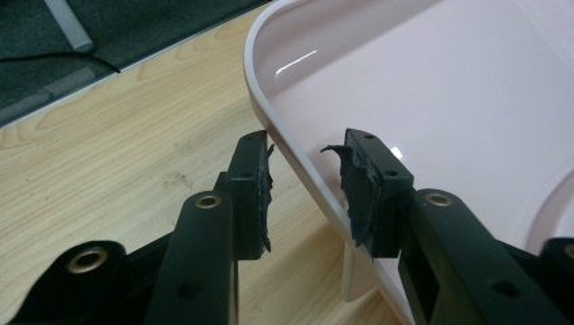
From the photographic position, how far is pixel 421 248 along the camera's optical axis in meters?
0.068

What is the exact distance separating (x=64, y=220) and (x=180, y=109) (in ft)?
0.414

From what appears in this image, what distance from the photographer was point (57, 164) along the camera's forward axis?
0.237m

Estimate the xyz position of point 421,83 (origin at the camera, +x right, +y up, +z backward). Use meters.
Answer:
(0.079, 0.047, -0.172)

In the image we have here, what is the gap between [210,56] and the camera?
0.299 m

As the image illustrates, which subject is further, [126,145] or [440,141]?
[126,145]

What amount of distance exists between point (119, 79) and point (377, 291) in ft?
0.954

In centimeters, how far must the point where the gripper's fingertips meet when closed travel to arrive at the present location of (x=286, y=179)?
14.1

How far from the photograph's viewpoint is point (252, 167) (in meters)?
0.088

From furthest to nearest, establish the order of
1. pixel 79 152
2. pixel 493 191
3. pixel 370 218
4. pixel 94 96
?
1. pixel 94 96
2. pixel 79 152
3. pixel 493 191
4. pixel 370 218

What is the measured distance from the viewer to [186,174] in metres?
0.242

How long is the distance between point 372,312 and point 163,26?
1315 mm

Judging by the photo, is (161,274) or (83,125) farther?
(83,125)

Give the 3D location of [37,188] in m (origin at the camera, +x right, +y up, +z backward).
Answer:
(-0.195, -0.020, -0.227)

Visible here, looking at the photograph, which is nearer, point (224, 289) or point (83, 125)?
point (224, 289)

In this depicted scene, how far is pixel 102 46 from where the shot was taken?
1124 millimetres

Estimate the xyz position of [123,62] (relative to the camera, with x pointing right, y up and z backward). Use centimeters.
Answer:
(-61.8, 37.8, -110.5)

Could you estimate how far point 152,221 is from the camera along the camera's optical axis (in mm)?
223

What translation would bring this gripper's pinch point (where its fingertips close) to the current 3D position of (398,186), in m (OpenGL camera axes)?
(0.026, -0.011, 0.028)

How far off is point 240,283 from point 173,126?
14.6 centimetres

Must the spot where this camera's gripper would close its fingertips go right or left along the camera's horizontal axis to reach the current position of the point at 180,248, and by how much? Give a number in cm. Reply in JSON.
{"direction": "left", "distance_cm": 2.6}

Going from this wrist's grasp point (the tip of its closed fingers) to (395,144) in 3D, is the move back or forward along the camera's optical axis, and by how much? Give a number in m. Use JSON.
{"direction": "forward", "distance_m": 0.058}

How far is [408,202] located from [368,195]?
1.2cm

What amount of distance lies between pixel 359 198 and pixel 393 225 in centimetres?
1.4

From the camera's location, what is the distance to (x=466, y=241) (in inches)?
2.39

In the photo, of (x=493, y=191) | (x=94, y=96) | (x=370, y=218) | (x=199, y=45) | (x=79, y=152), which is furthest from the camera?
(x=199, y=45)

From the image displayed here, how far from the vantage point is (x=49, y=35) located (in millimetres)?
1119
